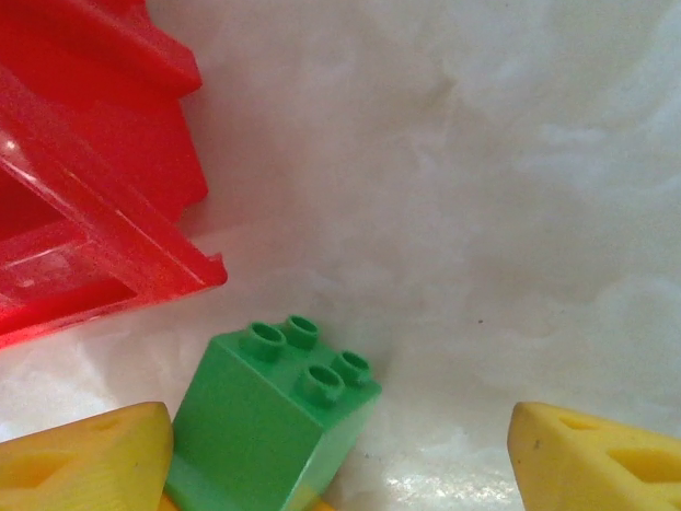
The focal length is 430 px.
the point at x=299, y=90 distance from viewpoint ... 4.5 inches
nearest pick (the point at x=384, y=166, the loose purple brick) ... Not in frame
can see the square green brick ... Yes
